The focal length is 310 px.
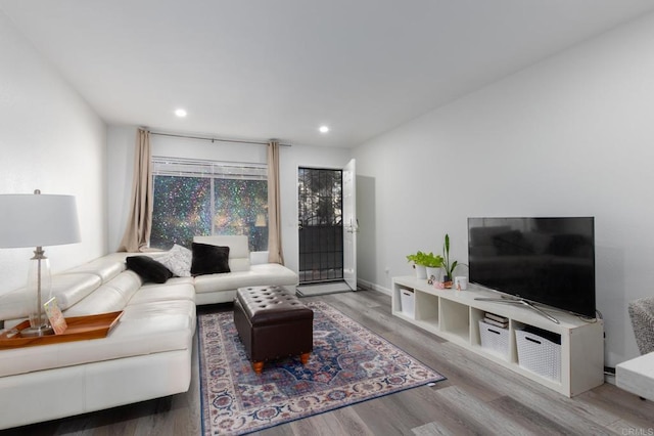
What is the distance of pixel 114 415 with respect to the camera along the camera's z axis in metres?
1.87

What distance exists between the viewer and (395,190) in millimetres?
4605

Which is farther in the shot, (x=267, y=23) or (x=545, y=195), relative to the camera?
(x=545, y=195)

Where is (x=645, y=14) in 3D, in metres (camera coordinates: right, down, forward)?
(2.13, -1.36, 2.07)

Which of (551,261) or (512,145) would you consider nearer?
(551,261)

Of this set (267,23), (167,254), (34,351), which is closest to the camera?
(34,351)

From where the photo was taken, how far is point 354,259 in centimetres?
506

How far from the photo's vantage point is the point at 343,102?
363 centimetres

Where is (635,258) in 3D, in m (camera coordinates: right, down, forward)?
(2.12, 0.28, 2.13)

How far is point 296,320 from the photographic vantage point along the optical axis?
246 centimetres

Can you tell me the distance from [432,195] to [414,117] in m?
1.11

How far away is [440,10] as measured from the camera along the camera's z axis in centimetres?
202

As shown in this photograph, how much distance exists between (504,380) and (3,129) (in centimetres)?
389

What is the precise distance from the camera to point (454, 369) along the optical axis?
241 cm

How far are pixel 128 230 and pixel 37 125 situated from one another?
221 centimetres

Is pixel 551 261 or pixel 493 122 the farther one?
pixel 493 122

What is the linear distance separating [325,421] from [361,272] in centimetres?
390

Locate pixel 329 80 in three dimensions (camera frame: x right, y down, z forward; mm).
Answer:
(25, -1349, 3037)

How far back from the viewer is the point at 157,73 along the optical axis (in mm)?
2852

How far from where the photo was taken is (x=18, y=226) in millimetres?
1592

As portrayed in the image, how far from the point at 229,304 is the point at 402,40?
3787mm

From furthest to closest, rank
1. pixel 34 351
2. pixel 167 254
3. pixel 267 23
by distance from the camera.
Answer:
1. pixel 167 254
2. pixel 267 23
3. pixel 34 351

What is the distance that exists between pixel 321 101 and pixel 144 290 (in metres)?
2.83
